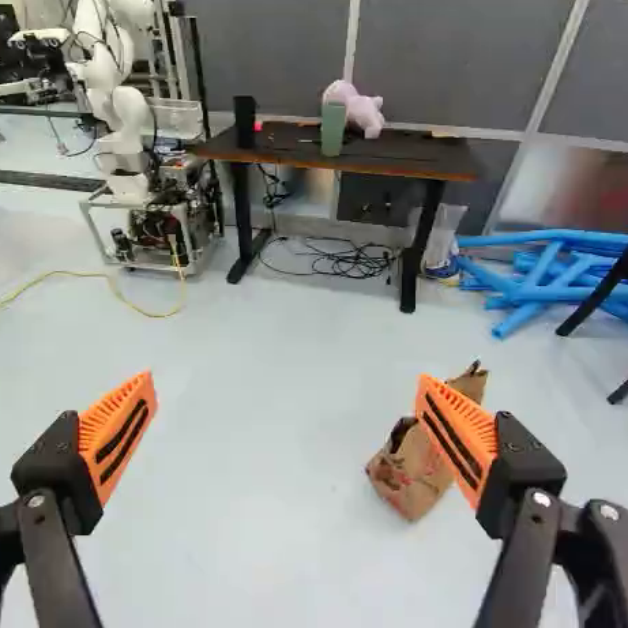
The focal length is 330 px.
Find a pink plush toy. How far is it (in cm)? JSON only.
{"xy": [357, 109], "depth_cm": 138.7}
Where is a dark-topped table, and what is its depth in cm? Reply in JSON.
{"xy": [410, 158], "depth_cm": 122.5}
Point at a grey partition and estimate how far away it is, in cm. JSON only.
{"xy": [437, 56], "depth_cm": 138.3}
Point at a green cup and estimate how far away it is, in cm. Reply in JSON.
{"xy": [331, 128], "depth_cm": 116.0}
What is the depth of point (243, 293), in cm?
163.7
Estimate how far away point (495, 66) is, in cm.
135.8
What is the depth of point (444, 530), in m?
0.862
